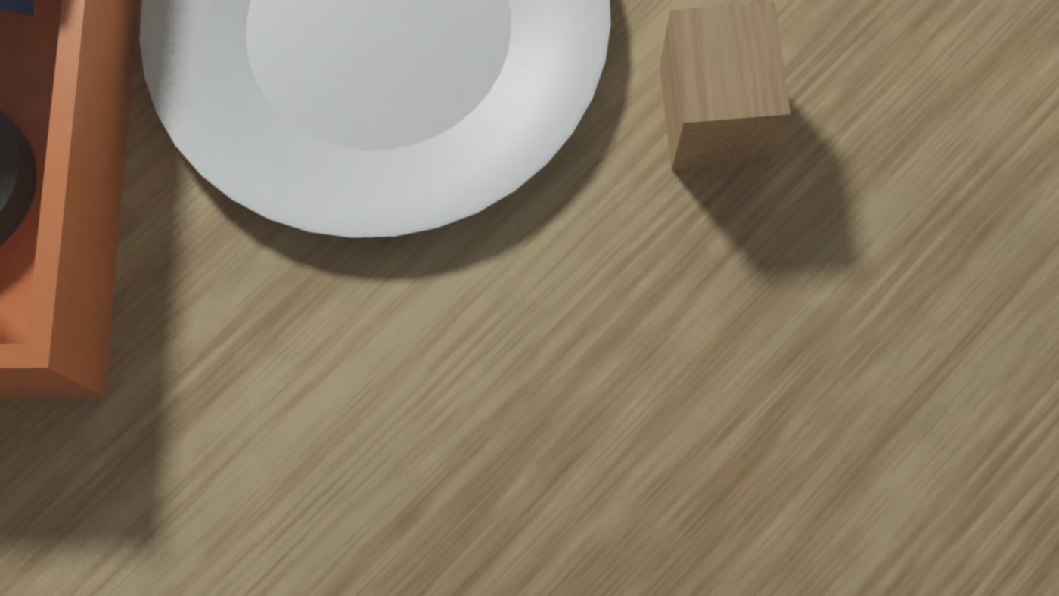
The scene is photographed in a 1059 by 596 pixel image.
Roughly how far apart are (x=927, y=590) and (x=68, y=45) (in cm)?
51.0

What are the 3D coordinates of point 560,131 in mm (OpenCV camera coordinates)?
(17, -89, 662)

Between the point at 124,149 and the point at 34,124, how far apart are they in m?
0.05

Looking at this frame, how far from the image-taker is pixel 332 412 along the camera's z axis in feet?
2.11

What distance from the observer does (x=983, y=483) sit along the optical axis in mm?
627

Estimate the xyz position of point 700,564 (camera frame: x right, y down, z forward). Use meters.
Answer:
(0.086, 0.134, 0.619)

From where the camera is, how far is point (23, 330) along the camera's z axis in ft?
2.15

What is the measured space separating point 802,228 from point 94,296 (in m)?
0.38

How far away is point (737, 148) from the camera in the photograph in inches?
25.63

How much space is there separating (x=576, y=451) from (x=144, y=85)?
31.9 centimetres

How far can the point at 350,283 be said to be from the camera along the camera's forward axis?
662 millimetres

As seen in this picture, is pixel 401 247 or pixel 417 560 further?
pixel 401 247

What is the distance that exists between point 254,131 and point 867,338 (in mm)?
349

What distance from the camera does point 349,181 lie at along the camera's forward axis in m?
0.67

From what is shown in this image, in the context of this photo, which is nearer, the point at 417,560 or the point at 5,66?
the point at 417,560

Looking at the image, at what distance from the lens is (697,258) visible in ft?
2.17

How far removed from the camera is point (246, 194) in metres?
0.66

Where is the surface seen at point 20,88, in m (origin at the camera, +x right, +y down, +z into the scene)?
(-0.287, -0.118, 0.692)

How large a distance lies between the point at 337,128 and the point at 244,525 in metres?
0.22

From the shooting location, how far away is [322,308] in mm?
658
